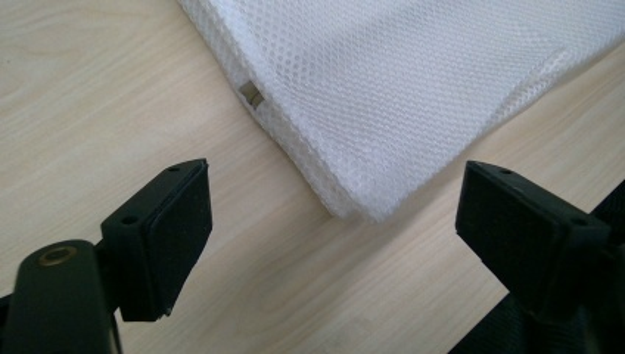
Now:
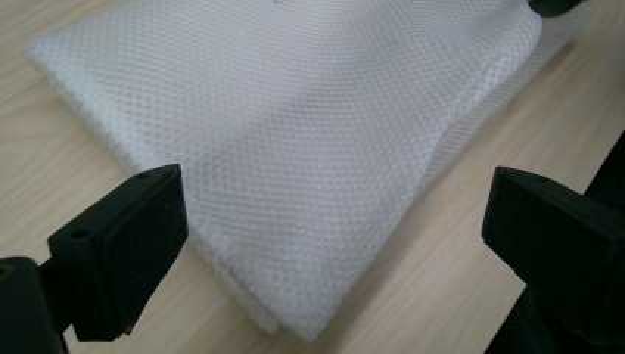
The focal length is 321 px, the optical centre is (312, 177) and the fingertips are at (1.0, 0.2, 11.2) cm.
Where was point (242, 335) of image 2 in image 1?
[312, 221]
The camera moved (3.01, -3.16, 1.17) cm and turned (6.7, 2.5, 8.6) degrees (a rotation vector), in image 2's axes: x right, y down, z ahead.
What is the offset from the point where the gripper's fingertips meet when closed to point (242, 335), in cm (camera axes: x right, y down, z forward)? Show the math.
Match in image 1: (312, 221)
Lens distortion: small
With the camera's turn undone = (312, 221) rotated by (-6.7, -2.5, -8.6) degrees = (307, 260)
Shift in y = 260 - 335 = -75 px
Pixels from centre = 260 - 177 = 83 px
Depth = (focal length * move down - pixels from centre * move ahead) / shift = (321 * (-3.16) - 83 * 1.17) / (-75) = (-1014.36 - 97.11) / (-75) = -1111.47 / (-75) = 14.8 cm
Right of the camera = (x - centre x) * depth / focal length = (242 - 312) * 14.8 / 321 = -3.2 cm
Down from the camera = (y - centre y) * depth / focal length = (335 - 177) * 14.8 / 321 = 7.3 cm
From the fingertips = (right, down, depth) - fingertips = (-3.2, 7.3, 14.8) - (1.0, 0.2, 11.2) = (-4.2, 7.1, 3.6) cm
Would the fingertips close on that exact spot? no
